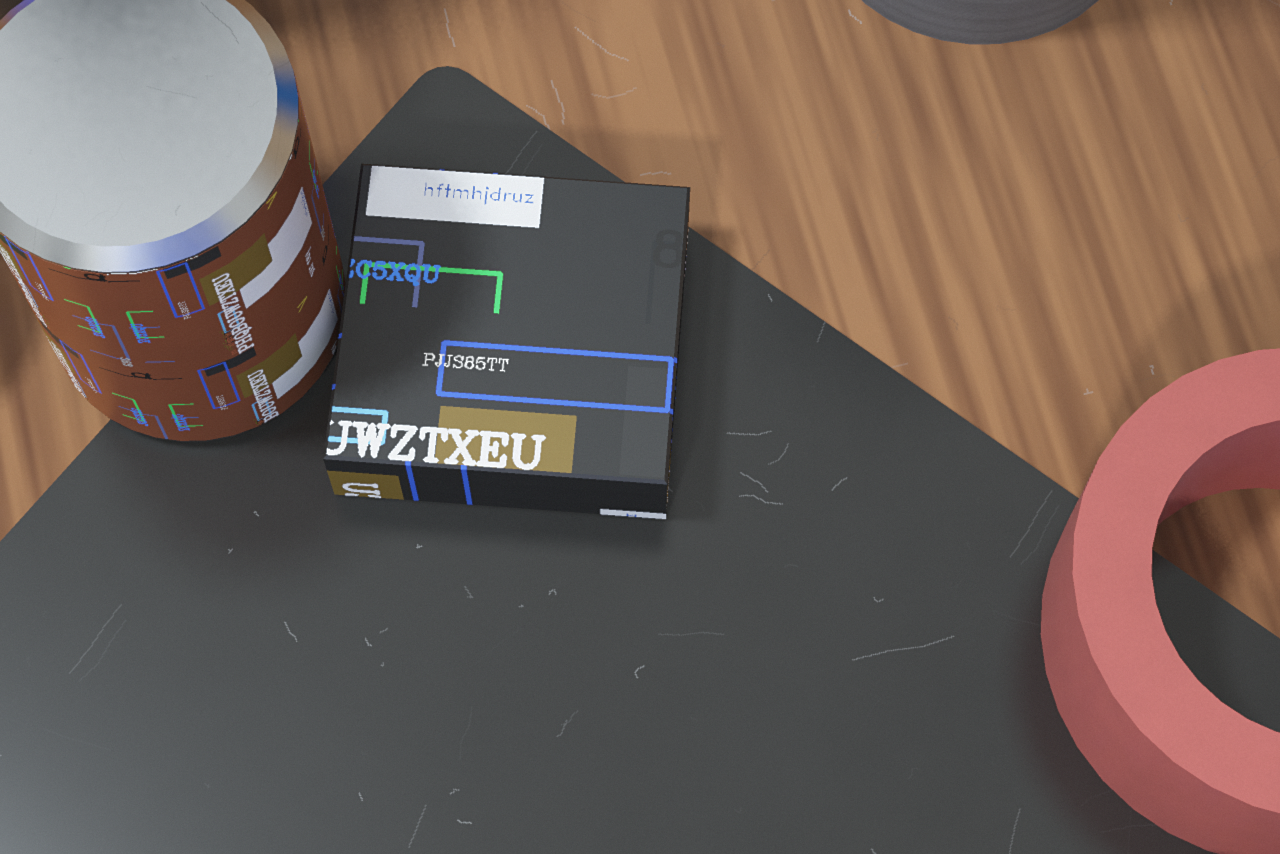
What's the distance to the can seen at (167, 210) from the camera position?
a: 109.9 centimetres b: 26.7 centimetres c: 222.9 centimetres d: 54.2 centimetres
d: 54.2 centimetres
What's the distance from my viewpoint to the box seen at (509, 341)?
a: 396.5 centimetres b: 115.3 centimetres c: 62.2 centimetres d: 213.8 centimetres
c: 62.2 centimetres
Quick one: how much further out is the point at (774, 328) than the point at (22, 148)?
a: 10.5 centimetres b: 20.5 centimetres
a: 10.5 centimetres
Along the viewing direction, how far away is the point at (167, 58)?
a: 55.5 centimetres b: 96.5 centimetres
a: 55.5 centimetres
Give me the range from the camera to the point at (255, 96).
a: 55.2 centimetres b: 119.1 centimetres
a: 55.2 centimetres
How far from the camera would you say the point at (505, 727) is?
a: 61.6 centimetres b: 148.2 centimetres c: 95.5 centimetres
a: 61.6 centimetres
